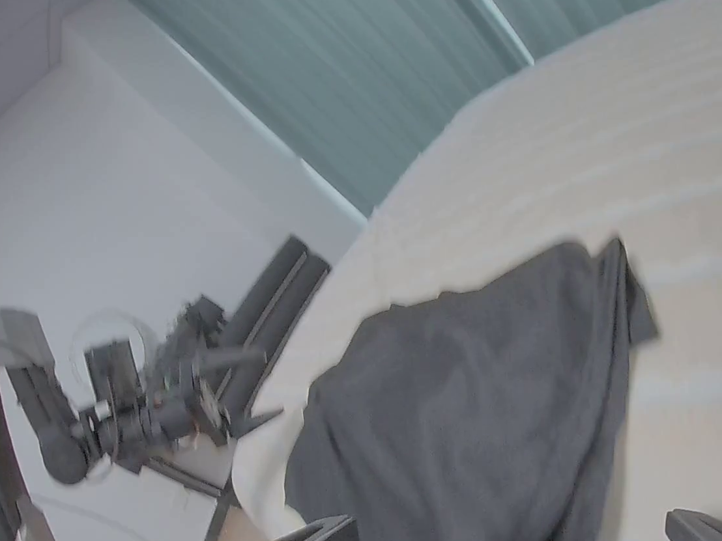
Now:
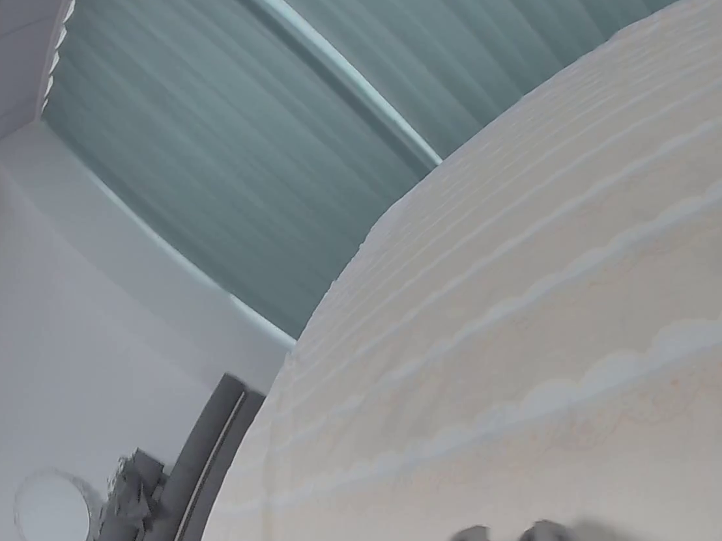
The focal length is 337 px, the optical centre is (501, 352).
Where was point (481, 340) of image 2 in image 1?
[577, 184]
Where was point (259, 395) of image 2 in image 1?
[322, 260]
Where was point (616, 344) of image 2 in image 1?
[655, 187]
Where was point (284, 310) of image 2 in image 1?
[353, 181]
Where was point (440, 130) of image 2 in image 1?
[536, 30]
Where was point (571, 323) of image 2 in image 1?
[634, 178]
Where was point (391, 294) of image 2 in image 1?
[496, 161]
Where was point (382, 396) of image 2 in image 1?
[497, 217]
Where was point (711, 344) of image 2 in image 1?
[700, 189]
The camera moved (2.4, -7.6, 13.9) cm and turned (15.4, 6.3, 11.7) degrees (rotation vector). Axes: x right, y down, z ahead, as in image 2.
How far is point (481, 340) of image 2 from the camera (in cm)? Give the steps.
Same point in image 1: (577, 184)
Lens distortion: too large to triangulate
Estimated depth ≈ 20.0 cm
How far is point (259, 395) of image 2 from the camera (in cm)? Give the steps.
Same point in image 1: (322, 260)
Lens distortion: too large to triangulate
Estimated depth ≈ 177.5 cm
